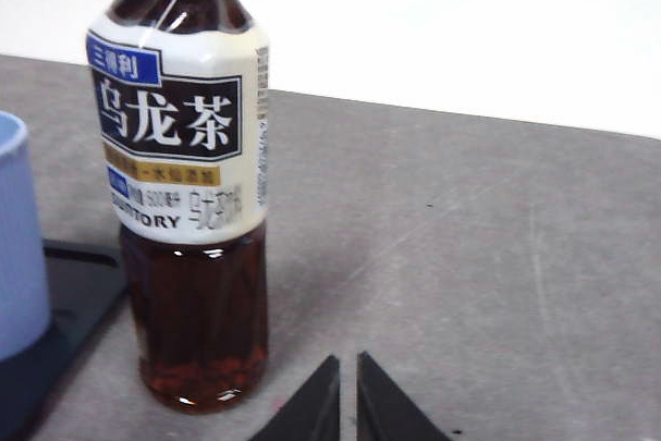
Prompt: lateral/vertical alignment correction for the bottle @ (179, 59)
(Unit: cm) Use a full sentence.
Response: Aiming the tool tip at the bottle without moving forward requires 5.3cm left and 7.3cm up.

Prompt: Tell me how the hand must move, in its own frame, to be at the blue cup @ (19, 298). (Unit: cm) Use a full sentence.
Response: Using the gripper's own axes, the move from the fingertips to the blue cup @ (19, 298) is 15.9cm left, 3.5cm down and 11.1cm forward.

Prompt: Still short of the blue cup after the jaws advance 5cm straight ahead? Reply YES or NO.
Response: YES

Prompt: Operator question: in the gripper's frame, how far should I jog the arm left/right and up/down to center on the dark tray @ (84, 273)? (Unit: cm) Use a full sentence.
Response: The alignment correction needed for the dark tray @ (84, 273) in the gripper's frame is 16.7cm left and 5.3cm down.

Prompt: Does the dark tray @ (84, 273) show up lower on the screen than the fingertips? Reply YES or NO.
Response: NO.

